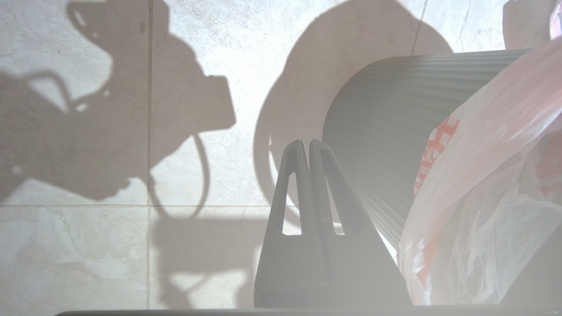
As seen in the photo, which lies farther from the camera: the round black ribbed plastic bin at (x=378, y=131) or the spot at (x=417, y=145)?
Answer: The round black ribbed plastic bin at (x=378, y=131).
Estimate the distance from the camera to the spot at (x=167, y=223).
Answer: 357 millimetres.
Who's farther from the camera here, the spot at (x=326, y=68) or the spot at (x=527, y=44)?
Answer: The spot at (x=527, y=44).
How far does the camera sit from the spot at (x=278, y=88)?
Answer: 334 millimetres.
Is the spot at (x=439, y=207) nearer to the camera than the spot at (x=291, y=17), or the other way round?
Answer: The spot at (x=439, y=207).
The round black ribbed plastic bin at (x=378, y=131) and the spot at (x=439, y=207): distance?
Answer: 130 millimetres.
